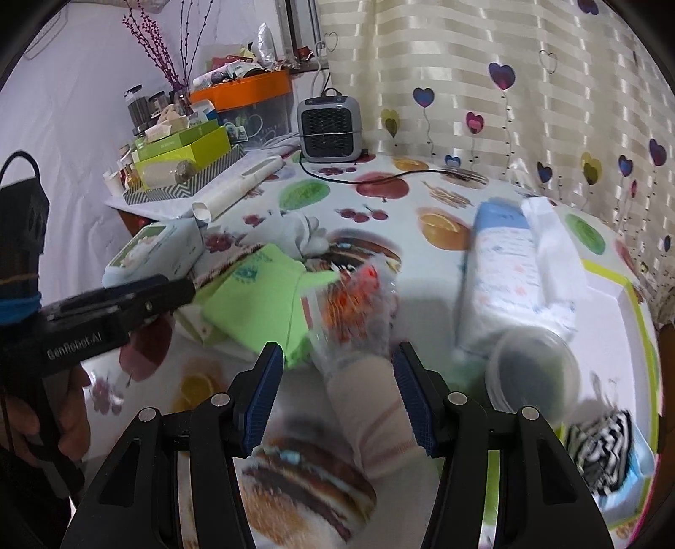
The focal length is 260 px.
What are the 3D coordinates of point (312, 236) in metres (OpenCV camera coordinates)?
(-0.024, -0.048, 0.263)

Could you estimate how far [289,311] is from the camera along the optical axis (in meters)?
0.175

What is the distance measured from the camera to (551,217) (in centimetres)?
16.6

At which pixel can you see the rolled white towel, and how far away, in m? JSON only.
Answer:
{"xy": [371, 406], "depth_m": 0.128}

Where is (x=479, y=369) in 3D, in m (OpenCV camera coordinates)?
(0.113, 0.068, 0.174)

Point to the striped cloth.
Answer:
[599, 448]

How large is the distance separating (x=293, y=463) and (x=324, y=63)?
0.816 m

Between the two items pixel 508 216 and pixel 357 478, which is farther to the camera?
pixel 508 216

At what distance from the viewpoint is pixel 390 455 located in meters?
0.107

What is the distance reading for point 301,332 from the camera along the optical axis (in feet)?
0.539

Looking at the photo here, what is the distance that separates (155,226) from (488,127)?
0.641 meters

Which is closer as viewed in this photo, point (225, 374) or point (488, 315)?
point (488, 315)

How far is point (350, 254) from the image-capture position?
27.9 cm

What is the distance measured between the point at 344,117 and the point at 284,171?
0.514ft

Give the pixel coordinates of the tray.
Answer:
(633, 296)

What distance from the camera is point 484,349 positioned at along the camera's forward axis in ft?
0.556

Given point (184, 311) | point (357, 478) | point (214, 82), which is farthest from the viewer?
point (214, 82)

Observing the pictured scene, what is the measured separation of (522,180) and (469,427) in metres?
0.629

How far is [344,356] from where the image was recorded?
144 mm

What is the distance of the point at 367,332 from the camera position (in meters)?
0.155
